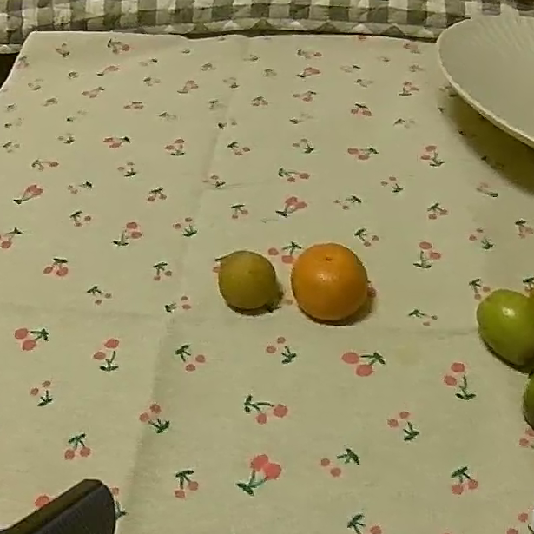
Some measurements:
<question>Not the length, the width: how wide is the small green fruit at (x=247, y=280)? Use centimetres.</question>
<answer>2.7 centimetres</answer>
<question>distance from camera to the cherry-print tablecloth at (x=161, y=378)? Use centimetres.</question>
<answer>27.0 centimetres</answer>
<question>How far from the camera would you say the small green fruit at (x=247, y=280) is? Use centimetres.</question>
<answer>28.8 centimetres</answer>
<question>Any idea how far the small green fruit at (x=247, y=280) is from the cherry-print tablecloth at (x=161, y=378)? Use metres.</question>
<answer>0.059 metres</answer>
